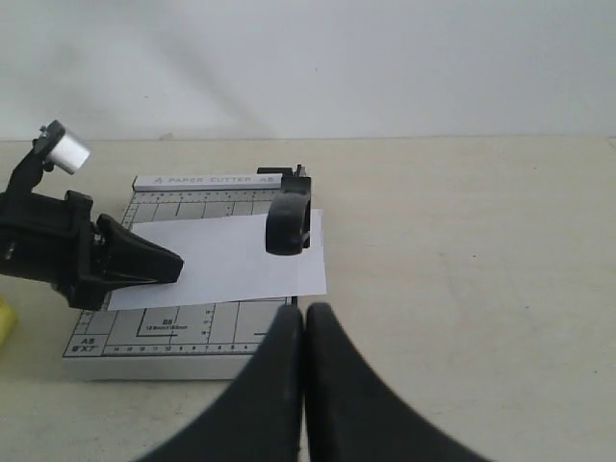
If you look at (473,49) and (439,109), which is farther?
(439,109)

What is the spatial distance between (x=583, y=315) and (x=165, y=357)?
362 mm

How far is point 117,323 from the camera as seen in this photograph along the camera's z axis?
394mm

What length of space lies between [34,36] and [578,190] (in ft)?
2.218

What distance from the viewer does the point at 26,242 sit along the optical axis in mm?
325

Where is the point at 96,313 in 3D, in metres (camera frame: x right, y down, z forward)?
(-0.177, 0.087, 0.403)

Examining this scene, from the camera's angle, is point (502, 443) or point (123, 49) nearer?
point (502, 443)

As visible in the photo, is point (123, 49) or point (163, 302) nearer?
point (163, 302)

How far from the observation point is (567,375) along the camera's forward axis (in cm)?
38.5

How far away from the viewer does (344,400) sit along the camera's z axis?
75 millimetres

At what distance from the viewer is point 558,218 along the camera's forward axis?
0.524 meters

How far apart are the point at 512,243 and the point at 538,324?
101mm

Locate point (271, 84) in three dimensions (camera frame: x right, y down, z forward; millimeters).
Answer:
(-45, -162, 612)

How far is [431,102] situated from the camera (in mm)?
621

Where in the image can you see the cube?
(3, 322)

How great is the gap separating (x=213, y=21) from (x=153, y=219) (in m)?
0.246

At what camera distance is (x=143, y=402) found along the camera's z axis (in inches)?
14.97

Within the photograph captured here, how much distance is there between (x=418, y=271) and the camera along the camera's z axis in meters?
0.474
